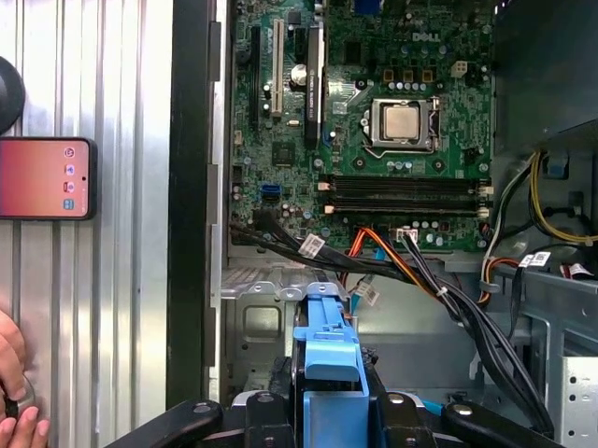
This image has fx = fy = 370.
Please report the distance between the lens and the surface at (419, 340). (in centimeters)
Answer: It's 36.8 cm away.
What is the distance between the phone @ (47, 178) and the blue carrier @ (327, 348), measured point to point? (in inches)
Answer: Estimated: 13.7 in.
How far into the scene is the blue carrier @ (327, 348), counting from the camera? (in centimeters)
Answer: Approximately 12.2 cm.
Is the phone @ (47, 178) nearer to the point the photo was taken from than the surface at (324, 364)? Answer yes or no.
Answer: no
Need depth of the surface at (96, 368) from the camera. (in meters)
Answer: Its depth is about 0.367 m.
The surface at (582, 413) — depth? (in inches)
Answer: The depth is 8.1 in.
